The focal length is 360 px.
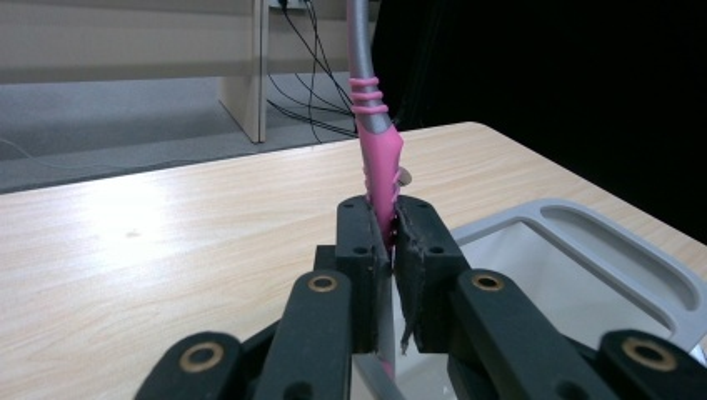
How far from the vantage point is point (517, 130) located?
1.095 meters

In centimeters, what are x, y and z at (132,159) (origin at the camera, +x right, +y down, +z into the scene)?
(-90.8, -16.9, 147.7)

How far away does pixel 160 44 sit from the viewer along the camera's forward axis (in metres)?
1.287

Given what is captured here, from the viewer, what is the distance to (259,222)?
1.008ft

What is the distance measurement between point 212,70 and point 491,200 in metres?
1.357

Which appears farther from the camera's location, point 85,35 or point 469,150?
point 85,35

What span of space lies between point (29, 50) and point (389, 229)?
60.50 inches

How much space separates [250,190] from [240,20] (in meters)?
1.274

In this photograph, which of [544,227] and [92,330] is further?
[92,330]

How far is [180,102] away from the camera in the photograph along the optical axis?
1.976m

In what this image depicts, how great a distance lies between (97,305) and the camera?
0.219 meters

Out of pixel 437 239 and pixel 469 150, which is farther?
pixel 469 150

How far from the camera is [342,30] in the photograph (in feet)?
5.256

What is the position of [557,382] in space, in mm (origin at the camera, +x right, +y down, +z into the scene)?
(27, 24, 48)

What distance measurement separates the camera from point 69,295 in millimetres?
221

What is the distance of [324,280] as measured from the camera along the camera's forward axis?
0.073 meters

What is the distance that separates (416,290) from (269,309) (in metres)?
0.181

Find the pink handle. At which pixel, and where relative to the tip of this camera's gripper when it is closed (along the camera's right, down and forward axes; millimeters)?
(381,167), offset (-2, -16, -19)

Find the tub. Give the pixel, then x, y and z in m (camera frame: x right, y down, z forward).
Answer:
(584,250), at (0.104, 0.023, 0.162)
